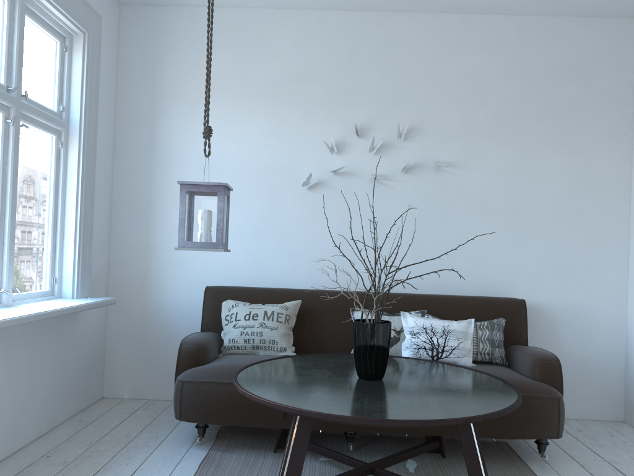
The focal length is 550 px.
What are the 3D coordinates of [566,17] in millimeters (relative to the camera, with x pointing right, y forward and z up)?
(1753, 3853, 1616)

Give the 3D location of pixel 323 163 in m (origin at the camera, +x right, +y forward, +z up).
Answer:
(0.05, 3.89, 0.60)

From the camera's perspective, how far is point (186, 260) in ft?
12.8

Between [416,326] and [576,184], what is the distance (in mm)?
1605

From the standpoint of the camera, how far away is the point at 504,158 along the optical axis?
3850 mm

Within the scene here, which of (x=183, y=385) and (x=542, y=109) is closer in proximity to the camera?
(x=183, y=385)

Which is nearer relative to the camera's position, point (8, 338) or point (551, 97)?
point (8, 338)

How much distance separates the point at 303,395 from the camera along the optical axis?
7.29ft

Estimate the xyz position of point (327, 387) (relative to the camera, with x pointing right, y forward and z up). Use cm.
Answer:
(5, 237, -60)

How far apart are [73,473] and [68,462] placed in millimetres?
153

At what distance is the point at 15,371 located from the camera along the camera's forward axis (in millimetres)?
2802

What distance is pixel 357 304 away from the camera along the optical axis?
362 centimetres

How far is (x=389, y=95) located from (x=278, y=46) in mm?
862

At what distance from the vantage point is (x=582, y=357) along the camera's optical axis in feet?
12.5

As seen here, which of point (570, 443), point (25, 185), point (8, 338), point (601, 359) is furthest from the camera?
point (601, 359)

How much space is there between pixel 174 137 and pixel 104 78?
0.59 m

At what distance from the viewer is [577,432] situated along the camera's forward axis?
3515 millimetres

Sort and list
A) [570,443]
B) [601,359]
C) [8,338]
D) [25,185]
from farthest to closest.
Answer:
[601,359] > [570,443] > [25,185] > [8,338]

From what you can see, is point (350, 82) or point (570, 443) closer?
point (570, 443)

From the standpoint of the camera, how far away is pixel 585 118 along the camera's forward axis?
3841mm

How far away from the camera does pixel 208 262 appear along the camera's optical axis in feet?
12.8

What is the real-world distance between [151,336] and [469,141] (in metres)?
2.64

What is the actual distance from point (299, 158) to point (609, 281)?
7.63 feet
